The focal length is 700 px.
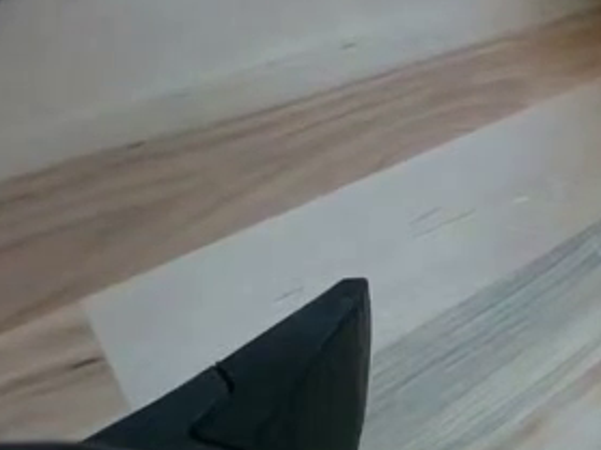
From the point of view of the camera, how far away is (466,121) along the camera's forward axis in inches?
8.38

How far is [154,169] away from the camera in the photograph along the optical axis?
7.41 inches

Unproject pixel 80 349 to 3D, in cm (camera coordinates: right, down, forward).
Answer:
(-4.7, 2.7, 16.8)

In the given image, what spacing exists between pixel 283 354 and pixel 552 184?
0.155 metres

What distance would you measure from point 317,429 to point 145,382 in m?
0.096

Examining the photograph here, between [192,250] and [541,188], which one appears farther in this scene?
[541,188]

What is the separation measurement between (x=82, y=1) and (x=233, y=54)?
4.2cm

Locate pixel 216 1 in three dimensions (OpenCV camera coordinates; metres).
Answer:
(-0.024, -0.066, 0.212)

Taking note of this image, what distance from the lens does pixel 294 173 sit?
0.639ft

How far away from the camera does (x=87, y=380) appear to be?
16.6 centimetres

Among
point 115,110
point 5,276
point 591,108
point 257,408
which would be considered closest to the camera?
point 257,408

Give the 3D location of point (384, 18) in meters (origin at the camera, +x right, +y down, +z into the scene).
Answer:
(0.027, -0.067, 0.222)

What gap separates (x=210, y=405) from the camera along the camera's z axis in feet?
0.229

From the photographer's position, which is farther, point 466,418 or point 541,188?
point 541,188

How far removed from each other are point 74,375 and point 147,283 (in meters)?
0.025

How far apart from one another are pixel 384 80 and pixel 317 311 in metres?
0.133

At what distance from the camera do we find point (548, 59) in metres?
0.230

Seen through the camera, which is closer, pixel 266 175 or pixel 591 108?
pixel 266 175

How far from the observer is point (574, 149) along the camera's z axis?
21.7cm

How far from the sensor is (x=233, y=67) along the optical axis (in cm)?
20.4

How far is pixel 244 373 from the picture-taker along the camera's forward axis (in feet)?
0.250

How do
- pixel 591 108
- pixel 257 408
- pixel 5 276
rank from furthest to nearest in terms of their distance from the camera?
pixel 591 108, pixel 5 276, pixel 257 408
